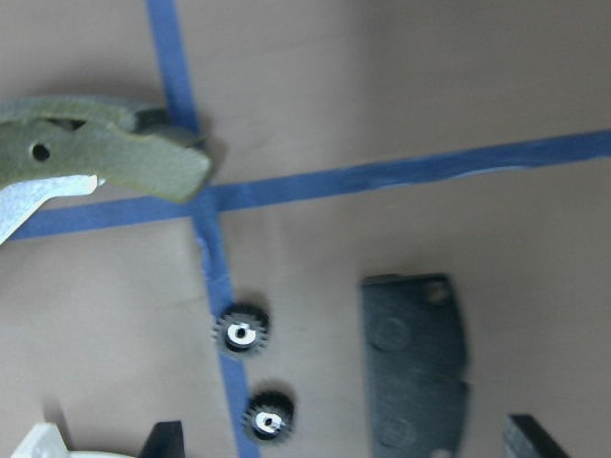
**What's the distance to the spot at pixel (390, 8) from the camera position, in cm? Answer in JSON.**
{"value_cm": 17.9}

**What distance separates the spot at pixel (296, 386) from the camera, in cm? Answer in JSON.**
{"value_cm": 22.1}

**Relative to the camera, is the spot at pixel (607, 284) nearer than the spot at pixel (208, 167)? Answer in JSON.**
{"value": false}

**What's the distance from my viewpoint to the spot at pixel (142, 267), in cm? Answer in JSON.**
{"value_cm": 20.8}

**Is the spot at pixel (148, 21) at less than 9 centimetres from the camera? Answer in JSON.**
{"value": false}

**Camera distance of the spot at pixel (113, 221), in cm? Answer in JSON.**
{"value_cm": 20.3}

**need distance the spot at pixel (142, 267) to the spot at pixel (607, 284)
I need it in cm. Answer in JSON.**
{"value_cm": 18.3}

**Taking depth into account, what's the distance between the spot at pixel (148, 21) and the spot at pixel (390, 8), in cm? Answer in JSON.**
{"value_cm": 8.3}

